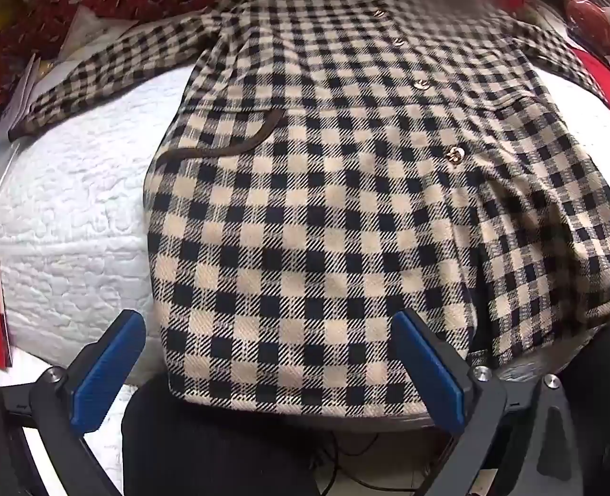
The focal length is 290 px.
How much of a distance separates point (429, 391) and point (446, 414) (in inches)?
0.54

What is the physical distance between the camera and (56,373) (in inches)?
2.18

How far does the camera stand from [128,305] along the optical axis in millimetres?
148

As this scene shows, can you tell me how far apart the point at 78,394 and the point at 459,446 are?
9.3 centimetres

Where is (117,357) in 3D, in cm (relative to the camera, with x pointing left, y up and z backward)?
(6.1, -3.8, -7.8)

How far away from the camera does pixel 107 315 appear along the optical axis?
146 millimetres

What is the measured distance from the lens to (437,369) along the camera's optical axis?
0.258 ft

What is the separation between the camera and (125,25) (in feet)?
1.175

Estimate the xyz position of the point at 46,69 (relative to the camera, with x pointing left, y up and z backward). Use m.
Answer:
(0.562, 0.393, -0.356)

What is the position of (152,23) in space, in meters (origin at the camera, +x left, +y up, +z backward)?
(0.276, 0.423, -0.371)

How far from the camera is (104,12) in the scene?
0.319 metres

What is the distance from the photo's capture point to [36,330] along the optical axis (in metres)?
0.141

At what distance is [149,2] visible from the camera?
0.334 metres

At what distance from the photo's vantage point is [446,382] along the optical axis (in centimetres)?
7.2
